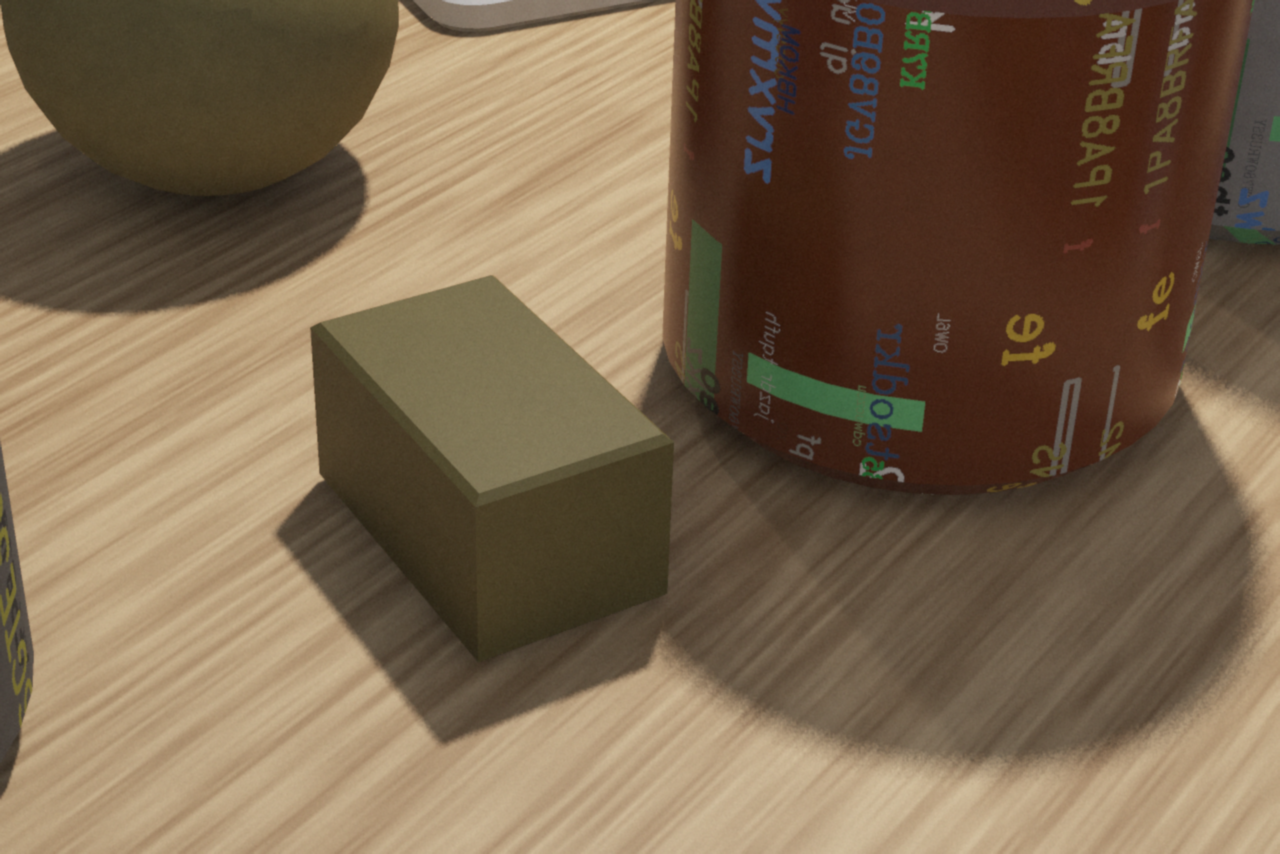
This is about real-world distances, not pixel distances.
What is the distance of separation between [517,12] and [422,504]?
0.187m

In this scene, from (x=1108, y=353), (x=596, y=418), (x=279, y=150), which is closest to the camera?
(x=596, y=418)

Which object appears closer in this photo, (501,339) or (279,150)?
(501,339)

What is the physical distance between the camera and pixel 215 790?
274mm

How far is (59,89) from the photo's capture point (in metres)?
0.366

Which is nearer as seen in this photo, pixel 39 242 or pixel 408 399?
pixel 408 399

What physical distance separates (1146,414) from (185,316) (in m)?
0.151

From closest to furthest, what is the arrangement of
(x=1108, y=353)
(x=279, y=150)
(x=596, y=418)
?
1. (x=596, y=418)
2. (x=1108, y=353)
3. (x=279, y=150)

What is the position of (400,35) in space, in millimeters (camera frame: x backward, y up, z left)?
(-455, 78, 48)

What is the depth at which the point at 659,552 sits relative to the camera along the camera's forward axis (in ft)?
0.990

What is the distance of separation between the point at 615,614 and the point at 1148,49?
0.101 meters

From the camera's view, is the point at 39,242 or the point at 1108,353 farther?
the point at 39,242

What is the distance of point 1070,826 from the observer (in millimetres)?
273

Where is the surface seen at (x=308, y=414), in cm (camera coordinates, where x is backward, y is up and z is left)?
(-34.2, 0.2, 5.0)

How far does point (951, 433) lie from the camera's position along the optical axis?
316mm

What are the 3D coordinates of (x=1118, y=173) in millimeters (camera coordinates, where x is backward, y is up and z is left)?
(-298, 33, -63)

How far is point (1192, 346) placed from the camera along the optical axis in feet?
1.199

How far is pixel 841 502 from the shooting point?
0.327 m

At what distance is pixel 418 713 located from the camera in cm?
28.7

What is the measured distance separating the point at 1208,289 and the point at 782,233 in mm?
105

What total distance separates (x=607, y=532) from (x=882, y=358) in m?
0.047

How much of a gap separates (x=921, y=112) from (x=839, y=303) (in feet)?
0.103

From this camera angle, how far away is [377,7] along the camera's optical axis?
0.375 m
